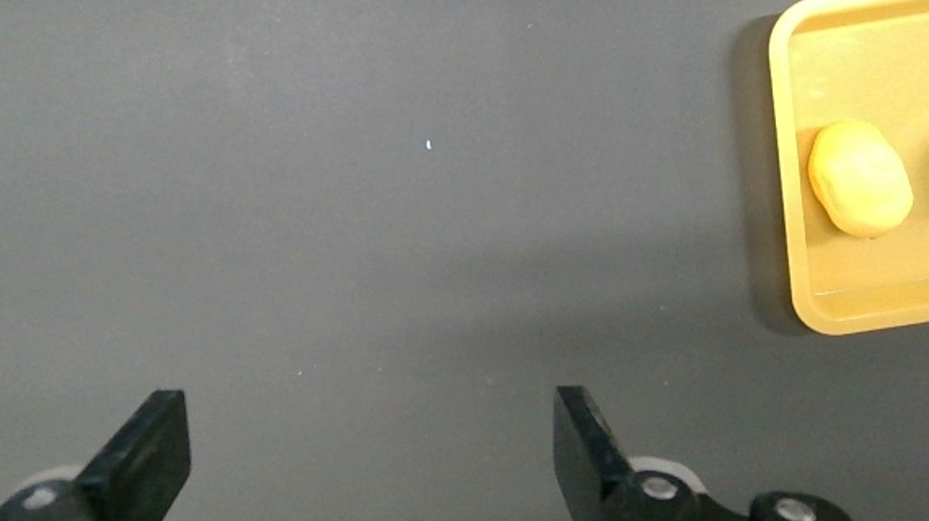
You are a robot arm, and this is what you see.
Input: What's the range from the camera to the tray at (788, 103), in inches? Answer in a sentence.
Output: The z-distance from the camera to the tray at (788, 103) is 19.0 inches.
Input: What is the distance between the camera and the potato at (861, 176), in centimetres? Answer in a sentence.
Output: Looking through the camera, the potato at (861, 176) is about 44.1 centimetres away.
